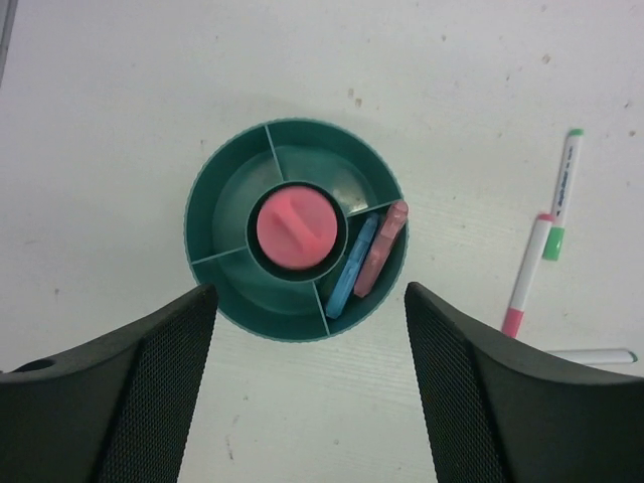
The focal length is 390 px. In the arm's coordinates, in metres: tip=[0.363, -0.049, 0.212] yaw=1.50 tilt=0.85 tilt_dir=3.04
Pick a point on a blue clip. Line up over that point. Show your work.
Blue clip: at (352, 267)
Spot straight below the gripper: (306, 287)
Gap right in the image ≈ 0.032 m
Gap up in the image ≈ 0.010 m
Image right, in the arm's axes = (cos(yaw), sin(yaw)) = (cos(1.50), sin(1.50)) = (0.071, 0.997)
Image up, in the arm's axes = (-sin(yaw), cos(yaw)) = (-0.997, 0.071)
Move = gap right · image right + gap up · image up = 0.032 · (0.071, 0.997) + 0.010 · (-0.997, 0.071) = (-0.008, 0.033) m
Goal = tip + move = (0.363, -0.049) + (-0.008, 0.033) = (0.355, -0.016) m
Length of the move = √((-0.008)² + 0.033²) = 0.034 m
Lined up to begin with (within 0.02 m)? 0.034 ≥ 0.02, so no
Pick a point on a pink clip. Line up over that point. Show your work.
Pink clip: at (382, 247)
Spot straight below the gripper: (306, 287)
Gap right in the image ≈ 0.050 m
Gap up in the image ≈ 0.025 m
Image right, in the arm's axes = (cos(yaw), sin(yaw)) = (cos(1.50), sin(1.50)) = (0.071, 0.997)
Image up, in the arm's axes = (-sin(yaw), cos(yaw)) = (-0.997, 0.071)
Move = gap right · image right + gap up · image up = 0.050 · (0.071, 0.997) + 0.025 · (-0.997, 0.071) = (-0.021, 0.052) m
Goal = tip + move = (0.363, -0.049) + (-0.021, 0.052) = (0.342, 0.003) m
Length of the move = √((-0.021)² + 0.052²) = 0.056 m
Lined up to begin with (within 0.02 m)? 0.056 ≥ 0.02, so no
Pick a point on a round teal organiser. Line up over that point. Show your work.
Round teal organiser: at (211, 181)
Spot straight below the gripper: (306, 287)
Gap right in the image ≈ -0.068 m
Gap up in the image ≈ 0.070 m
Image right, in the arm's axes = (cos(yaw), sin(yaw)) = (cos(1.50), sin(1.50)) = (0.071, 0.997)
Image up, in the arm's axes = (-sin(yaw), cos(yaw)) = (-0.997, 0.071)
Move = gap right · image right + gap up · image up = -0.068 · (0.071, 0.997) + 0.070 · (-0.997, 0.071) = (-0.075, -0.063) m
Goal = tip + move = (0.363, -0.049) + (-0.075, -0.063) = (0.288, -0.112) m
Length of the move = √((-0.075)² + (-0.063)²) = 0.098 m
Lined up to begin with (within 0.02 m)? 0.098 ≥ 0.02, so no
